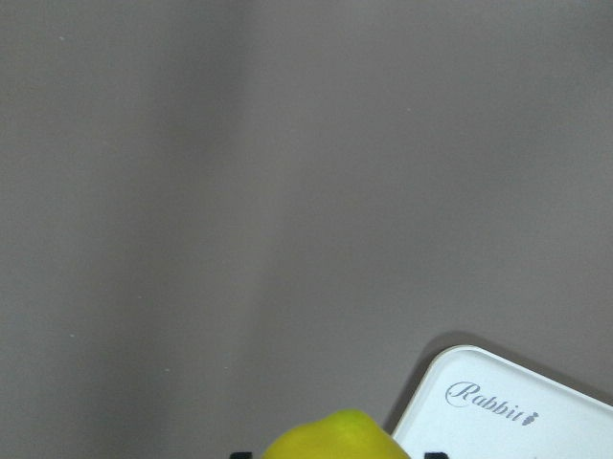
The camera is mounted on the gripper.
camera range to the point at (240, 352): 0.41 m
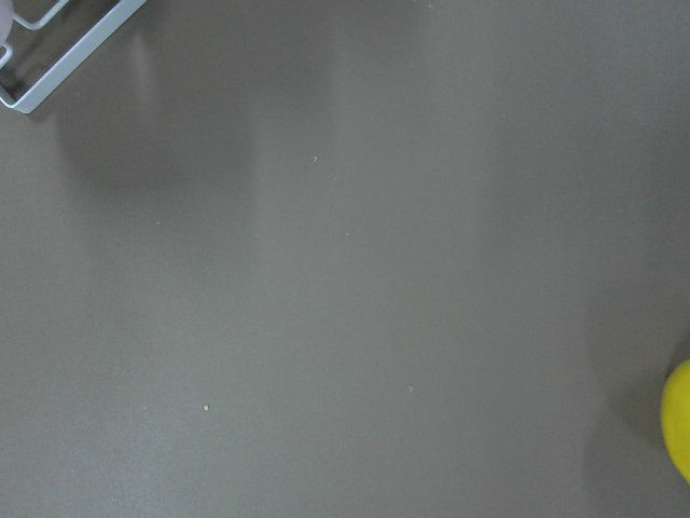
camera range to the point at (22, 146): 0.31 m
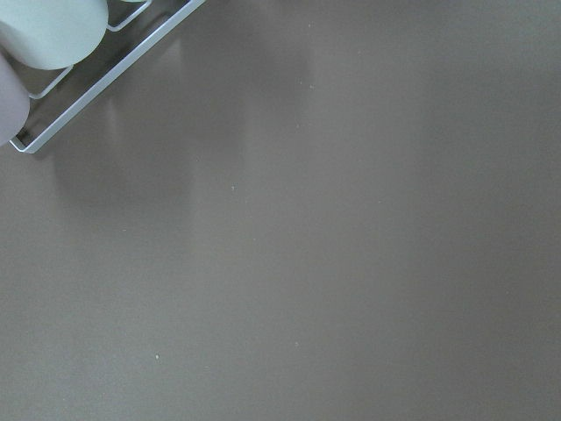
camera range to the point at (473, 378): 0.36 m
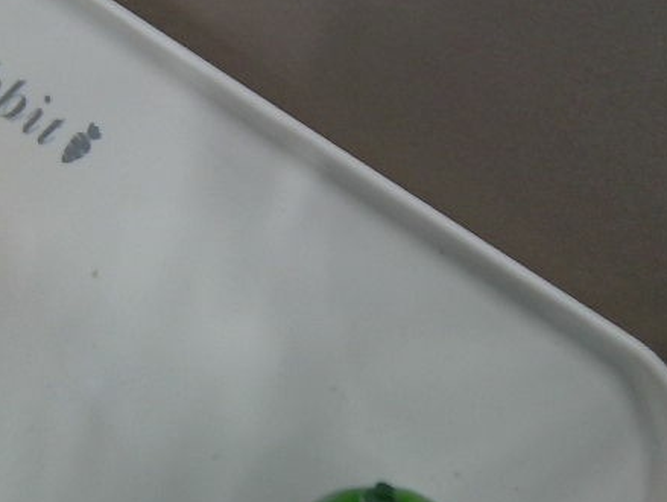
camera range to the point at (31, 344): 0.23 m
